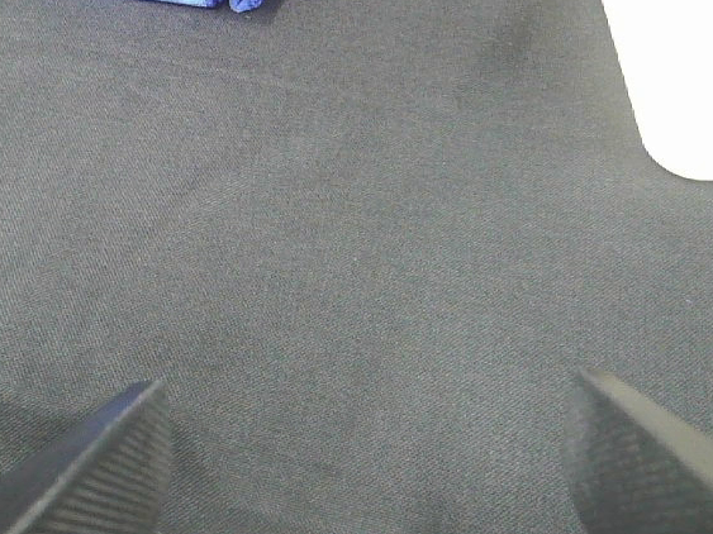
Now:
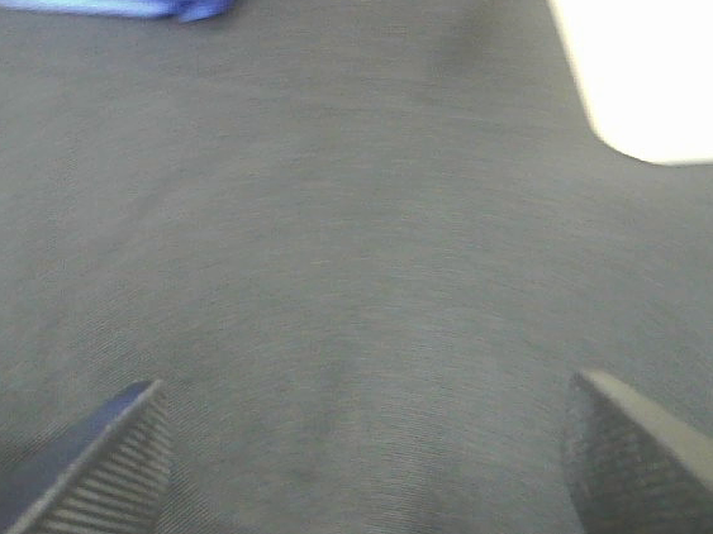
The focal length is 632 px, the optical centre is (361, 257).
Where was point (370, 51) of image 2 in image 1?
[412, 51]
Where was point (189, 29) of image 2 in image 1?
[229, 21]
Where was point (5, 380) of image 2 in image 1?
[37, 355]
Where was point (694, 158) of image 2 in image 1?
out of view
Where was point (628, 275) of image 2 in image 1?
[662, 291]
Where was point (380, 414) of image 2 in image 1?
[404, 414]
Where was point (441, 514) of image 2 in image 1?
[460, 518]
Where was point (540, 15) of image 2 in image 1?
[585, 24]
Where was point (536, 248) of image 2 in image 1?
[569, 259]
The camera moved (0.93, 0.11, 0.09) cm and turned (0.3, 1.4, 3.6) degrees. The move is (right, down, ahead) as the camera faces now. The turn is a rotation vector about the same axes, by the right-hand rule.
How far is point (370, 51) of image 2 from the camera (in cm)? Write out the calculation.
Same point in image 1: (412, 51)
Lens distortion: small
With the camera's turn undone = (412, 51) rotated by (-0.3, -1.4, -3.6) degrees = (384, 53)
Shift in x = 384 - 370 = 14 px
Pixels from centre = 384 - 361 = 23 px
Depth = (focal length × move right - pixels from centre × move ahead) / shift = (632 × 0.93 - 23 × 0.09) / 14 = (587.76 - 2.07) / 14 = 585.69 / 14 = 41.8 cm
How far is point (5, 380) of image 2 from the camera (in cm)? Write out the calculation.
Same point in image 1: (37, 355)
Lens distortion: small
With the camera's turn undone = (37, 355) rotated by (-0.3, -1.4, -3.6) degrees = (24, 381)
Shift in x = 24 - 5 = 19 px
Pixels from centre = 24 - 361 = -337 px
Depth = (focal length × move right - pixels from centre × move ahead) / shift = (632 × 0.93 - (-337) × 0.09) / 19 = (587.76 - (-30.33)) / 19 = 618.09 / 19 = 32.5 cm
